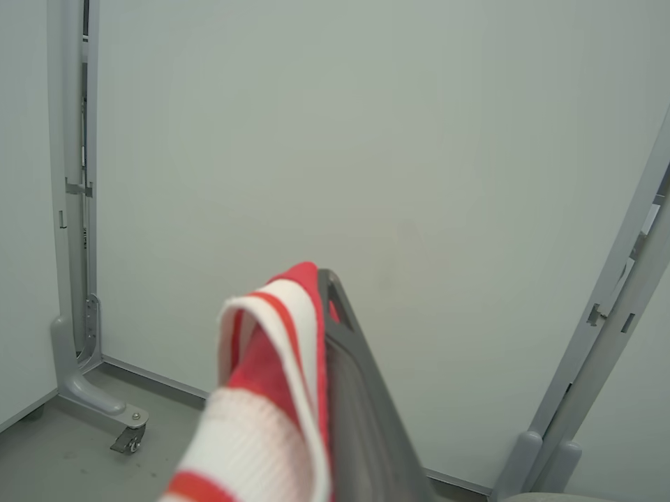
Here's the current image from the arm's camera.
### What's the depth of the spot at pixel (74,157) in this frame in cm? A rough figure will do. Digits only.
62

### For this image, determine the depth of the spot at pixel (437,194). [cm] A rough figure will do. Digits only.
57

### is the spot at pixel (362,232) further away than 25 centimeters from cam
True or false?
True.

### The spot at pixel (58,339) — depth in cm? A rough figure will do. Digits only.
62

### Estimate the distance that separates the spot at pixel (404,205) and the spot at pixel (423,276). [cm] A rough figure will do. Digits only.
13

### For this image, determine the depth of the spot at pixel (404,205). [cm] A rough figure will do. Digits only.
59

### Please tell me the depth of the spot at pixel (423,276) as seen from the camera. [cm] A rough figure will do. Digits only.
61

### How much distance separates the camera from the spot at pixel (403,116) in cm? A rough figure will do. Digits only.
55

